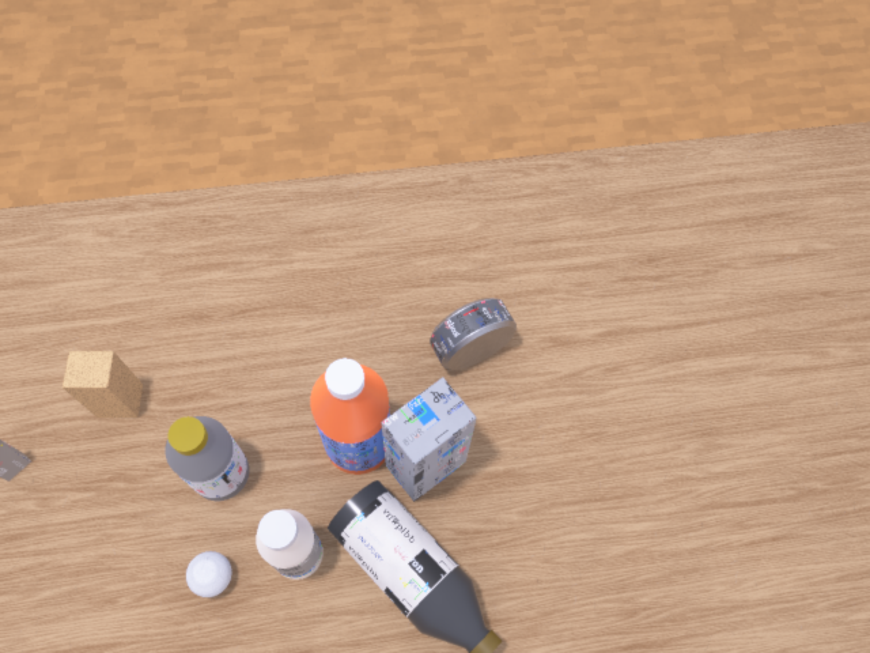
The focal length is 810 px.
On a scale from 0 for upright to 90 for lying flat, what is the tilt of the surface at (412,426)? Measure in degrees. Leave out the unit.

90

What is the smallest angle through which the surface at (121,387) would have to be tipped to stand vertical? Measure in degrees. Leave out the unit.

0

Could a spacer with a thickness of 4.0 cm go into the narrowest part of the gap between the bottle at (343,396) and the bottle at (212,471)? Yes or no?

Yes.

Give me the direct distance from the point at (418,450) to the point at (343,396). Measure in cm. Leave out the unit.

7.7

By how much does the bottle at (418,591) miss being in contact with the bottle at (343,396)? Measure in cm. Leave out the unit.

2.0

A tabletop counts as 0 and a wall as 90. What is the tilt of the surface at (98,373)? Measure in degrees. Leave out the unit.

0

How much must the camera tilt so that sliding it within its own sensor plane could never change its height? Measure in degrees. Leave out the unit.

24

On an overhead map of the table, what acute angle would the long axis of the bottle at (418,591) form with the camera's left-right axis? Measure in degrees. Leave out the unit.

46

